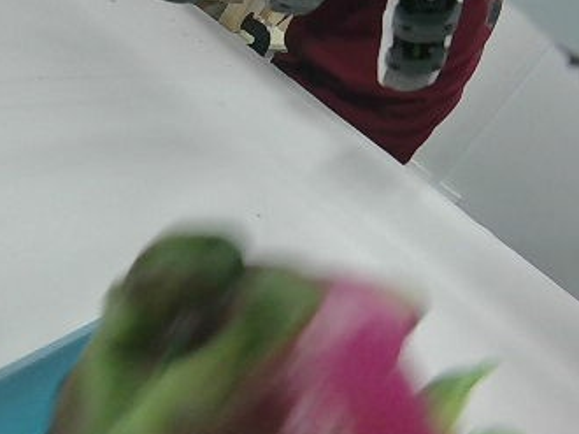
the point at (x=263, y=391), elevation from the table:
0.200 m
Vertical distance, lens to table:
0.288 m
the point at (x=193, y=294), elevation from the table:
0.200 m
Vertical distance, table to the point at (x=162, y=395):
0.186 m
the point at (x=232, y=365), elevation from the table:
0.199 m
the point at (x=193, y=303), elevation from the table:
0.199 m
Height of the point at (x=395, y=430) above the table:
0.204 m
